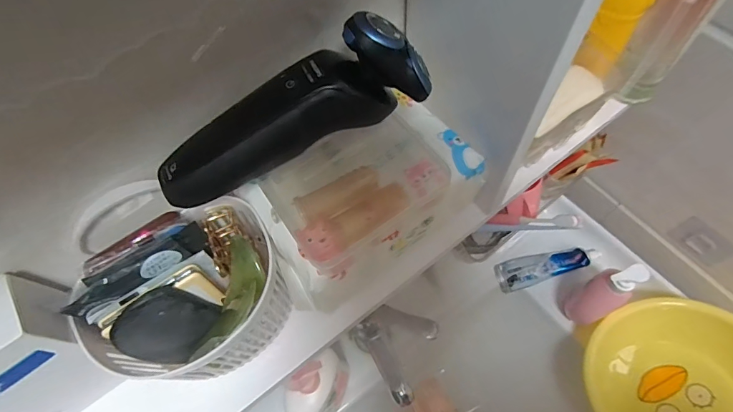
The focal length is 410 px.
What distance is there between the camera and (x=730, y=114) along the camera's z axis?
44.7cm

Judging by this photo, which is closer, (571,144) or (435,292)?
(571,144)

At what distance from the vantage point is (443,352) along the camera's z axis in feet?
2.33

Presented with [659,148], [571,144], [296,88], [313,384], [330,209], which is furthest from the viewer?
[659,148]

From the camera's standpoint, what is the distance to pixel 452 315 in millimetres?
715

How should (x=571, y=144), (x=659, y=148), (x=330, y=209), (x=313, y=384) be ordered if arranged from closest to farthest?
(x=330, y=209) < (x=571, y=144) < (x=313, y=384) < (x=659, y=148)

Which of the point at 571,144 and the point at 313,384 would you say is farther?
the point at 313,384

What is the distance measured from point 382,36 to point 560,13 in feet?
0.26

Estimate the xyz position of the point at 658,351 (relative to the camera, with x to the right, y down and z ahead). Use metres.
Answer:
(0.413, 0.206, 0.577)

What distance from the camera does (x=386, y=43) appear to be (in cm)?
20.0

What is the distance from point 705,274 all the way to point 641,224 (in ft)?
0.34

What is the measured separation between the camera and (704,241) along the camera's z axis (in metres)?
0.55

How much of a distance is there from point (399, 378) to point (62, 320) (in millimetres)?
376

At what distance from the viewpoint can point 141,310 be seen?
0.23 metres

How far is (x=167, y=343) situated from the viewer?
0.26m

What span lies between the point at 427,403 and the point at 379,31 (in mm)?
514

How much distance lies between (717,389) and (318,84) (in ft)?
2.19

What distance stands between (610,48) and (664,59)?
0.147 ft

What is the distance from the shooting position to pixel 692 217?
21.86 inches

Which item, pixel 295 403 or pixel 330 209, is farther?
pixel 295 403

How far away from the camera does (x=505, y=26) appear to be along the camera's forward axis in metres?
0.21

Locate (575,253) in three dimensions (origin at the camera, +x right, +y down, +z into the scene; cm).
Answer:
(34.0, 7.7, 66.2)

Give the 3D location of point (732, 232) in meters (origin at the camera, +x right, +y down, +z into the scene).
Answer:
(0.469, 0.033, 0.522)
